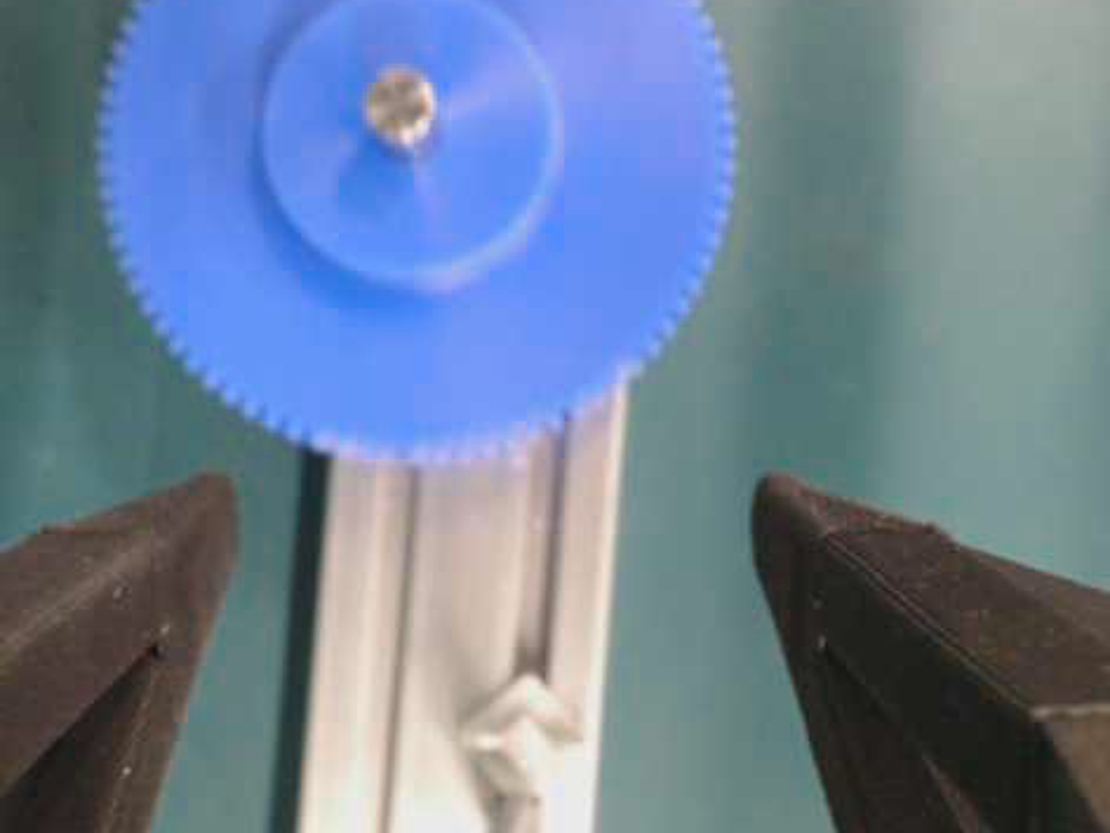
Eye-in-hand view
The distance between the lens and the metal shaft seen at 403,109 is 270mm.
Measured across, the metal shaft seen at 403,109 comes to 14mm.
